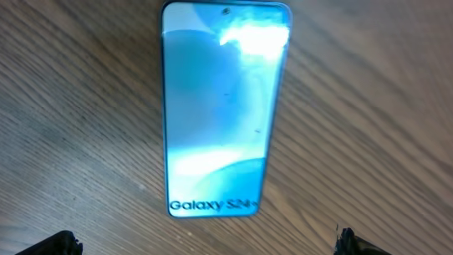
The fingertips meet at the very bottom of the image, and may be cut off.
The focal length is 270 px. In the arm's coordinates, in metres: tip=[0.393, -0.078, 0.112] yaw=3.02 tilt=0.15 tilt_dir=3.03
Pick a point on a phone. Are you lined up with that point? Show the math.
Phone: pixel (225, 38)
Spot straight below the gripper: (187, 135)
Error right in the picture ≈ 0.024 m
Error up in the picture ≈ 0.062 m
Picture right, in the arm's axes = (cos(yaw), sin(yaw)) = (cos(3.02), sin(3.02)) = (-0.993, 0.121)
Picture up, in the arm's axes = (-sin(yaw), cos(yaw)) = (-0.121, -0.993)
Move = error right * picture right + error up * picture up = 0.024 * (-0.993, 0.121) + 0.062 * (-0.121, -0.993) = (-0.031, -0.059) m
Target = tip + move = (0.393, -0.078) + (-0.031, -0.059) = (0.362, -0.137) m
Length of the move = sqrt((-0.031)^2 + (-0.059)^2) = 0.067 m
Lined up (within 0.02 m)? 0.067 >= 0.02, so no
